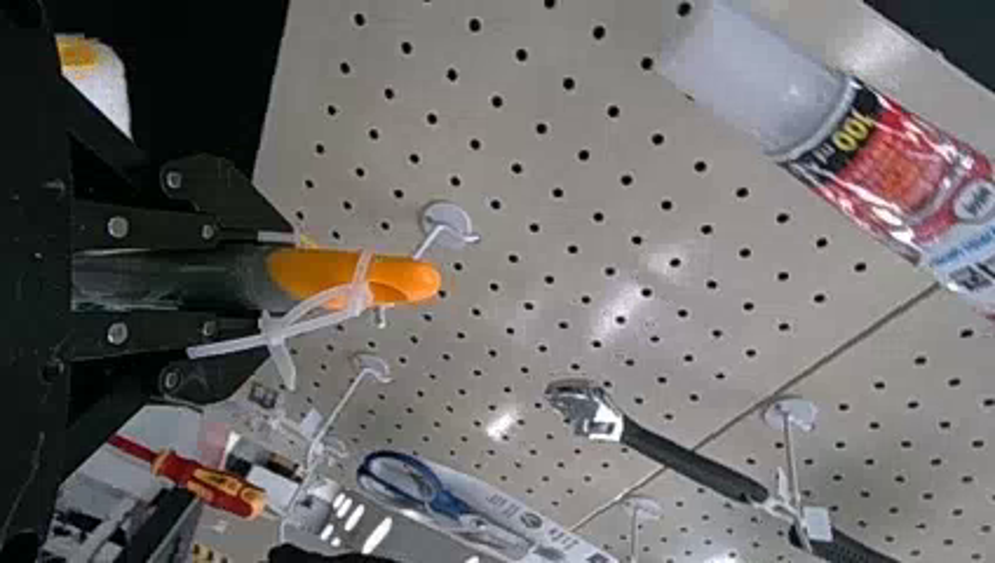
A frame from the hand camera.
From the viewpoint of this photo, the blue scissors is 0.374 m away.
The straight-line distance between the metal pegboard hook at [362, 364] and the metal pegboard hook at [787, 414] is 0.337 m.
